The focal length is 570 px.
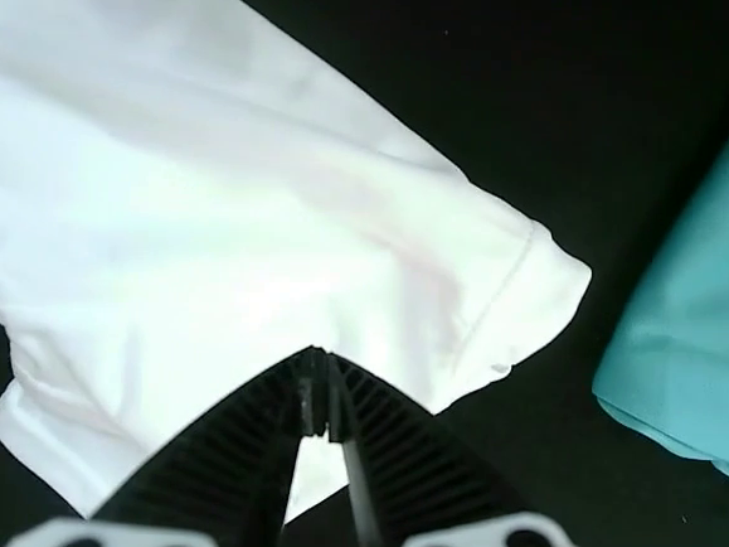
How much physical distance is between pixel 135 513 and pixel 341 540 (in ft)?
0.627

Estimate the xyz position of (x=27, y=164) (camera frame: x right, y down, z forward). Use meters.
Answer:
(-0.121, -0.039, 0.203)

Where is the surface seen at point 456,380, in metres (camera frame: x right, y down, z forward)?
(0.037, 0.043, 0.232)

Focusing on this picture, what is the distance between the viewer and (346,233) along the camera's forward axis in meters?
0.213

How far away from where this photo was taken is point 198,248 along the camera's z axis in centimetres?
21.2

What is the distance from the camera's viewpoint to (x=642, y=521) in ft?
0.842

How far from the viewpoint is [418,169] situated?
0.207 metres

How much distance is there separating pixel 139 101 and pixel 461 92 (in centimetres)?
11.2

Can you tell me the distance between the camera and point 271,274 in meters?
0.216

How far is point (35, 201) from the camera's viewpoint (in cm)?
20.6

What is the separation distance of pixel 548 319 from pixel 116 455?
185 millimetres

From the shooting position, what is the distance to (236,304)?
0.219m

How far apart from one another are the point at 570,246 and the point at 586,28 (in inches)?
2.99

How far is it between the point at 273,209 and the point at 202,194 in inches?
1.03

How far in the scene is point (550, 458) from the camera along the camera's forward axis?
24.5 centimetres

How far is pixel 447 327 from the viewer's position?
0.226 metres

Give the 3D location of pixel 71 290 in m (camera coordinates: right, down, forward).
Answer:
(-0.110, 0.006, 0.212)
